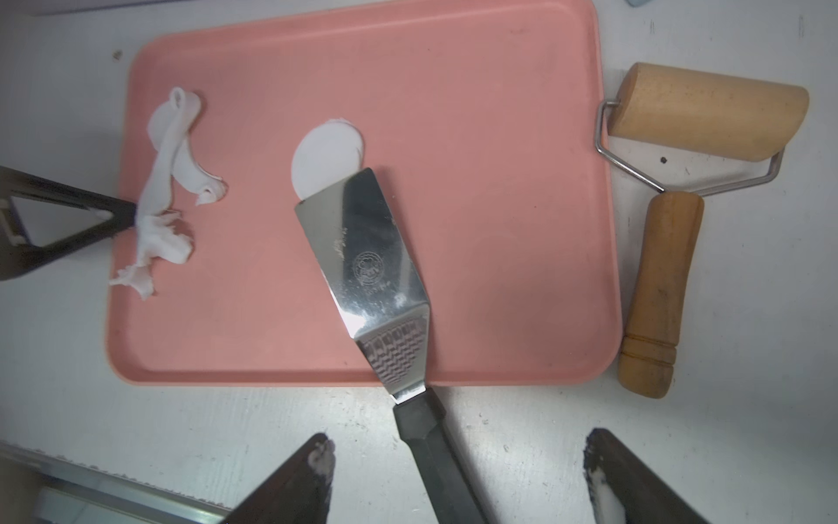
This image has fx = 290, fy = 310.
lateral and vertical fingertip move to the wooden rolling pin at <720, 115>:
0.156m right, then 0.088m up
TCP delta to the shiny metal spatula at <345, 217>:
0.069m left, then 0.027m up, then 0.141m forward
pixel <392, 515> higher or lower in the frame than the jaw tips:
lower
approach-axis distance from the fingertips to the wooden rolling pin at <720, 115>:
0.125m
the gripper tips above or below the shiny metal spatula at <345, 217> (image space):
below
